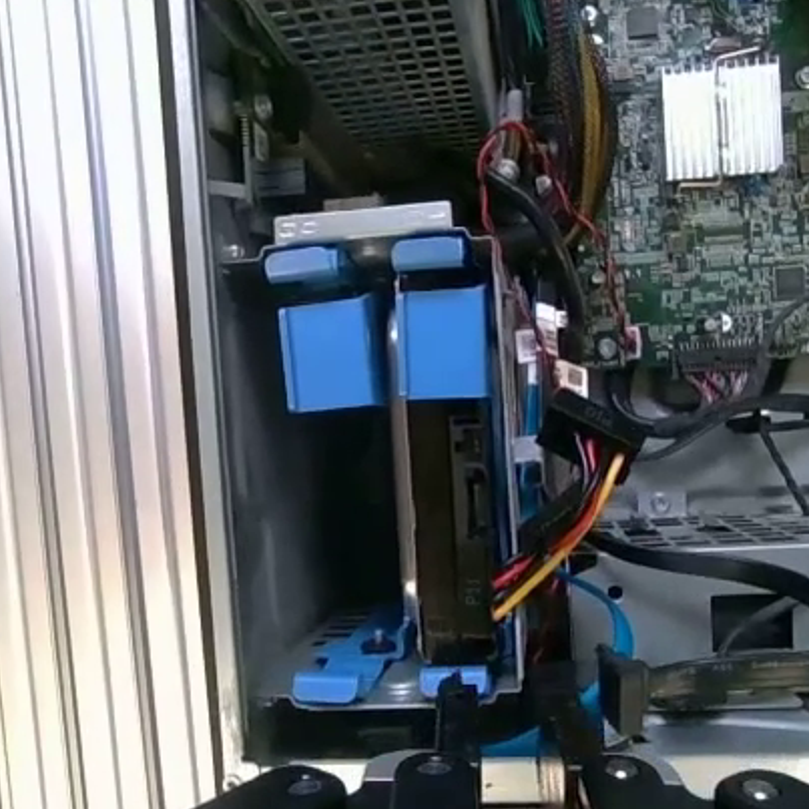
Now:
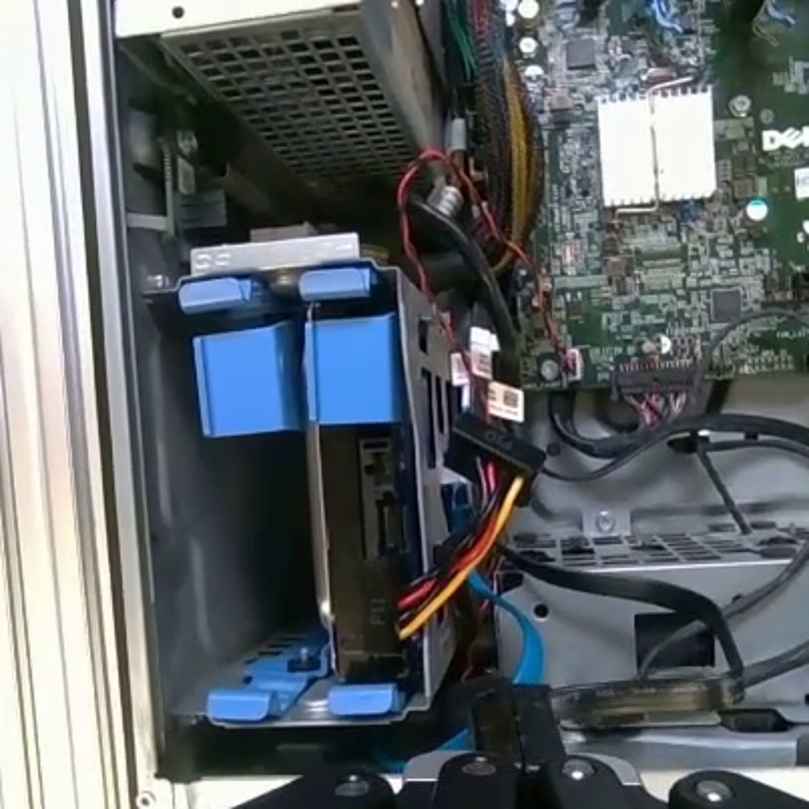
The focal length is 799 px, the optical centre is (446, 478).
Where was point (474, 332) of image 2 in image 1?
[540, 308]
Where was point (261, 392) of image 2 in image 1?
[349, 366]
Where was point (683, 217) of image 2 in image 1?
[746, 192]
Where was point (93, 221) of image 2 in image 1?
[178, 188]
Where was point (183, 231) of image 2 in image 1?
[260, 199]
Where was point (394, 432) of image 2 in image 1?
[484, 408]
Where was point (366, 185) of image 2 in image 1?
[427, 156]
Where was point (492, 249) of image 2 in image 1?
[562, 222]
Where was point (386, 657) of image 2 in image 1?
[475, 638]
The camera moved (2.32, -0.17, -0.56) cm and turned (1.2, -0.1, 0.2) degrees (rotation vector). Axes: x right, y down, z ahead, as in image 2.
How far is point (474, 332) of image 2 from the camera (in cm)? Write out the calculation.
Match in image 1: (540, 308)
Lens distortion: small
Corrected for the turn = (540, 308) rotated by (-1.2, 0.1, -0.2) degrees = (540, 325)
Parallax in x = 540 - 474 = 66 px
Pixels from centre = 540 - 446 = 94 px
Depth = (focal length * move right - pixels from centre * move ahead) / parallax = (799 * 2.32 - 94 * (-0.56)) / 66 = (1853.68 - (-52.64)) / 66 = 1906.32 / 66 = 28.9 cm
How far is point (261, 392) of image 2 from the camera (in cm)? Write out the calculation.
Match in image 1: (349, 366)
Lens distortion: small
Corrected for the turn = (349, 366) rotated by (-1.2, 0.1, -0.2) degrees = (350, 383)
Parallax in x = 350 - 261 = 89 px
Pixels from centre = 350 - 446 = -96 px
Depth = (focal length * move right - pixels from centre * move ahead) / parallax = (799 * 2.32 - (-96) * (-0.56)) / 89 = (1853.68 - 53.76) / 89 = 1799.92 / 89 = 20.2 cm
